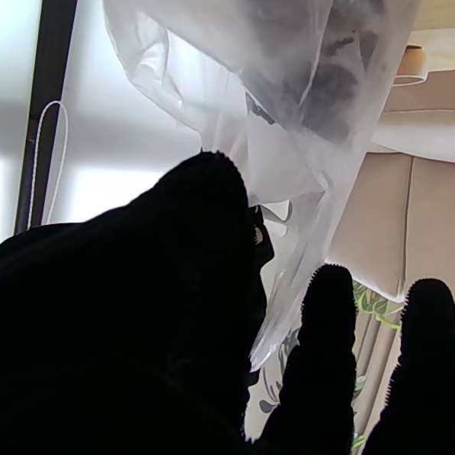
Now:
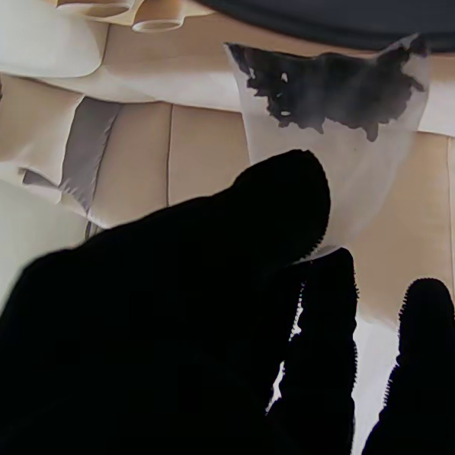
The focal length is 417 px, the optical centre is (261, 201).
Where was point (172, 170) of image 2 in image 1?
[410, 223]
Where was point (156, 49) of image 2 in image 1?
[406, 105]
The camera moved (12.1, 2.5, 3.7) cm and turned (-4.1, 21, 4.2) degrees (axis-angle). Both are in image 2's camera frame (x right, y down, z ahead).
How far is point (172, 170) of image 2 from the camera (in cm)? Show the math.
Same point in image 1: (410, 223)
Lens distortion: small
Without the rotation = (410, 223) rotated by (4.1, -21, -4.2) degrees = (251, 188)
Shift in x = 251 - 172 = 79 px
Pixels from centre = 251 - 261 = -10 px
Depth = (focal length * move right - pixels from centre * move ahead) / shift = (417 * 12.1 - (-10) * 3.7) / 79 = (5045.7 - (-37)) / 79 = 5082.7 / 79 = 64.3 cm
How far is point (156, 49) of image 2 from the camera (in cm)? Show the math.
Same point in image 1: (406, 105)
Lens distortion: small
Without the rotation = (406, 105) rotated by (4.1, -21, -4.2) degrees = (241, 74)
Shift in x = 241 - 156 = 85 px
Pixels from centre = 241 - 261 = -20 px
Depth = (focal length * move right - pixels from centre * move ahead) / shift = (417 * 12.1 - (-20) * 3.7) / 85 = (5045.7 - (-74)) / 85 = 5119.7 / 85 = 60.2 cm
